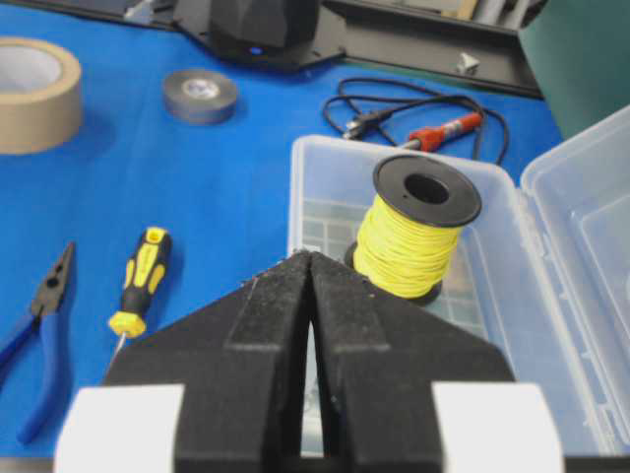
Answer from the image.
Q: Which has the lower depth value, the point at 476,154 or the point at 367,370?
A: the point at 367,370
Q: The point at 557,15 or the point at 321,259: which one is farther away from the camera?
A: the point at 557,15
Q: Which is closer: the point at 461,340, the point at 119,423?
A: the point at 119,423
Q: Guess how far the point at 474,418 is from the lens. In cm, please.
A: ~8.0cm
